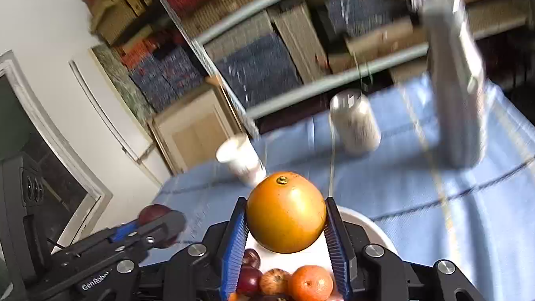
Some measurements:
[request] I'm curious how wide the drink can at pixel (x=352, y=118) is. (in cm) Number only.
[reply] 6.4
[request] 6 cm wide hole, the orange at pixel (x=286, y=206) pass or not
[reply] Yes
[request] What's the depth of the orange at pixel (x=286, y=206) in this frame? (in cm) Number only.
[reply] 9.9
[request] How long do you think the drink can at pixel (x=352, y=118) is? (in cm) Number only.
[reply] 10.4
